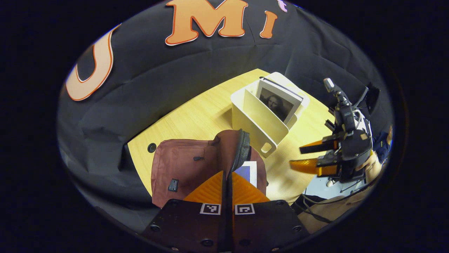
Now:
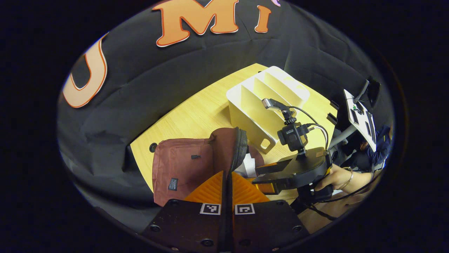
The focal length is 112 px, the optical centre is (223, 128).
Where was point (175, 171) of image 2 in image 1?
[176, 172]
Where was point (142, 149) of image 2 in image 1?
[140, 148]
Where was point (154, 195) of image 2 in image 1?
[152, 195]
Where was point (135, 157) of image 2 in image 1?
[132, 157]
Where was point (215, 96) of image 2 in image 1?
[217, 100]
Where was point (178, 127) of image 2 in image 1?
[178, 128]
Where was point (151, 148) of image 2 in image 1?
[149, 149]
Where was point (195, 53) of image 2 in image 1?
[201, 54]
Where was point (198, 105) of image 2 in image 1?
[199, 108]
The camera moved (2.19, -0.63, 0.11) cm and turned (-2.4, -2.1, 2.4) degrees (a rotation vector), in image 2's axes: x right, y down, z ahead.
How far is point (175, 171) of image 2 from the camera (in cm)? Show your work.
In image 1: (176, 172)
Lens distortion: too large to triangulate
Estimated depth ≈ 30.2 cm
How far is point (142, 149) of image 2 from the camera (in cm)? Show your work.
In image 1: (140, 148)
Lens distortion: too large to triangulate
Estimated depth ≈ 46.5 cm
